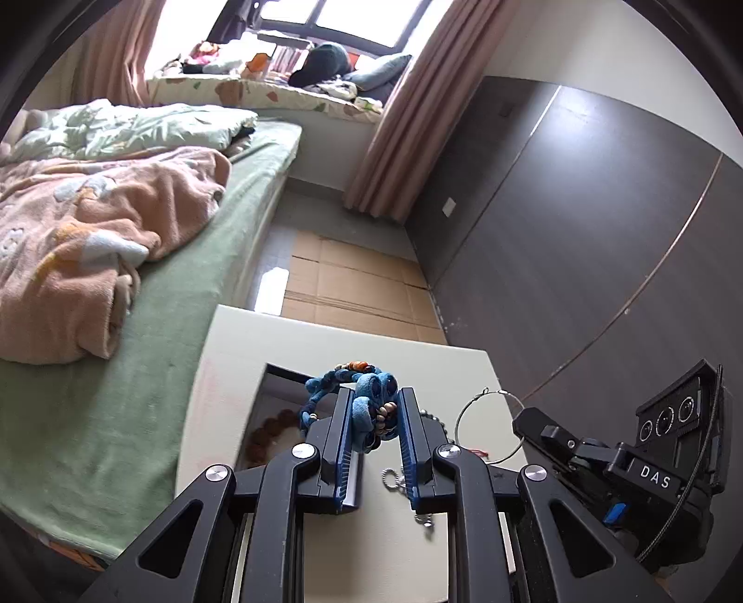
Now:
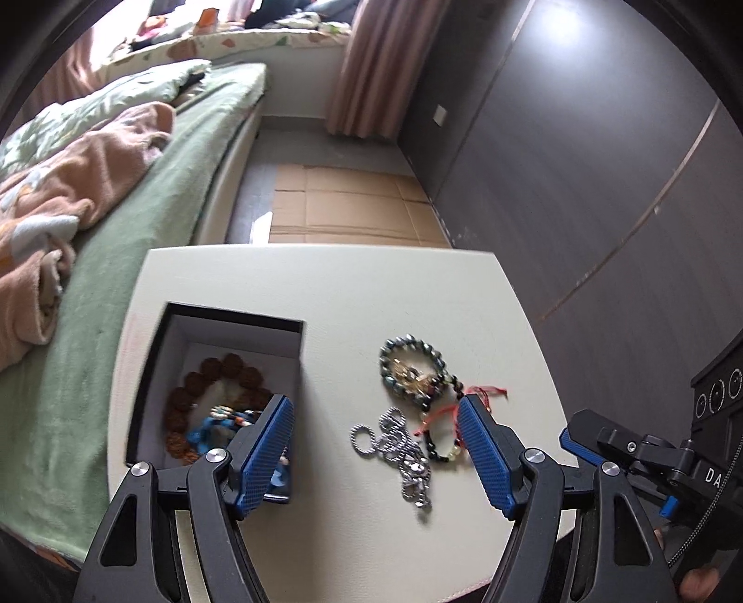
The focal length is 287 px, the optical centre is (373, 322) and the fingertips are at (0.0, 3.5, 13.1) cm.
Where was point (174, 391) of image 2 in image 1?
[256, 431]
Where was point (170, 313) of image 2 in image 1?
[266, 372]
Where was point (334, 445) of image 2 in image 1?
[369, 480]
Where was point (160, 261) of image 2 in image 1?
[228, 318]
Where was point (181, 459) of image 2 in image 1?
[258, 466]
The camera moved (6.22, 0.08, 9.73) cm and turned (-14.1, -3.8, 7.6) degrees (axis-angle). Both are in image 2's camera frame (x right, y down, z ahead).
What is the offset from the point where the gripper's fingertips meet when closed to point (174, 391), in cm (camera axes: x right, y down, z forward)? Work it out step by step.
Same point in image 1: (256, 431)
Lens distortion: too large to triangulate
Estimated depth ~ 16.9 cm
Right of the camera ~ -14.6 cm
Down from the camera ~ 5.1 cm
From the fingertips = (right, down, depth) - fingertips = (-14.6, 5.1, 16.9) - (0.0, 3.5, 13.1) = (-14.6, 1.6, 3.8) cm
Between the fingers? no
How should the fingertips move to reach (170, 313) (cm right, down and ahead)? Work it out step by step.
Same point in image 1: (266, 372)
Lens distortion: too large to triangulate
Estimated depth ~ 16.4 cm
Right of the camera ~ -14.2 cm
Down from the camera ~ -0.6 cm
From the fingertips = (right, down, depth) - fingertips = (-14.2, -0.6, 16.4) - (0.0, 3.5, 13.1) = (-14.2, -4.1, 3.3) cm
Between the fingers? no
